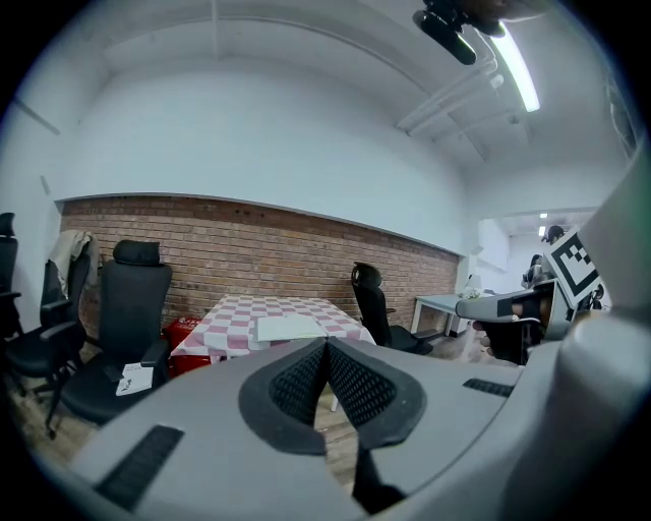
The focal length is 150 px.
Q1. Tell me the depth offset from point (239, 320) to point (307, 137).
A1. Point (307, 137) is 15.6 inches farther back.

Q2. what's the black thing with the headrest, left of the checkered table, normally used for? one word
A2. Sitting

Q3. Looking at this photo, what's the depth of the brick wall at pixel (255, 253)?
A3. 42.9 inches.

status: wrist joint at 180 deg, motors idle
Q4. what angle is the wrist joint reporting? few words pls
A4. 180 deg

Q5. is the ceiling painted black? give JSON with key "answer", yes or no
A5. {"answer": "no"}

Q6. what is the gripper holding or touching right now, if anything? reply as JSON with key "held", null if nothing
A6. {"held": null}

